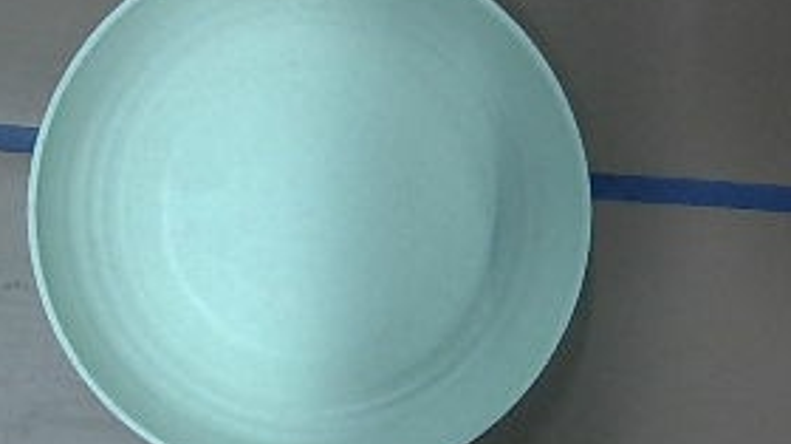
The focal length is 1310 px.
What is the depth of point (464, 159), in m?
0.48
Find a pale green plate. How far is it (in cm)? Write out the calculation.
Location: (312, 182)
Edge pixels: (32, 212), (589, 212)
Size in pixels = 589 − 32 = 557 px
Actual size ≈ 19.8 cm
Distance = focal length × actual size / size in pixels = 1310 × 19.8 / 557 = 46.6 cm
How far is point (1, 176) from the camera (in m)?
0.49
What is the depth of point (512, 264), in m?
0.48
